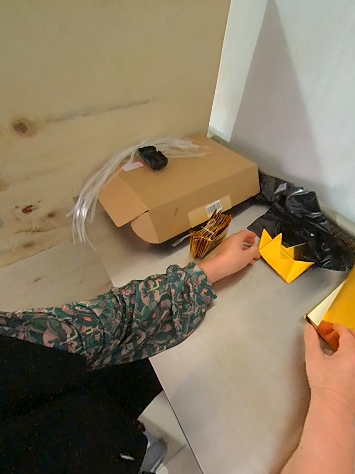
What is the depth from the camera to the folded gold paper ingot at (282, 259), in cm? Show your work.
Edges: (263, 229), (306, 270)
Actual size parallel to the image plane ≈ 14.1 cm
Size in the image = √((306 - 263)² + (270 - 229)²) = 59 px
Focal length ≈ 210 px
Distance = focal length · actual size / size in the image = 210 · 14.1 / 59 = 50.2 cm
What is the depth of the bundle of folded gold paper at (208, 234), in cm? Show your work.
Edges: (190, 252), (230, 215)
Actual size parallel to the image plane ≈ 13.4 cm
Size in the image = √((230 - 190)² + (252 - 215)²) = 54 px
Distance = focal length · actual size / size in the image = 210 · 13.4 / 54 = 52.1 cm
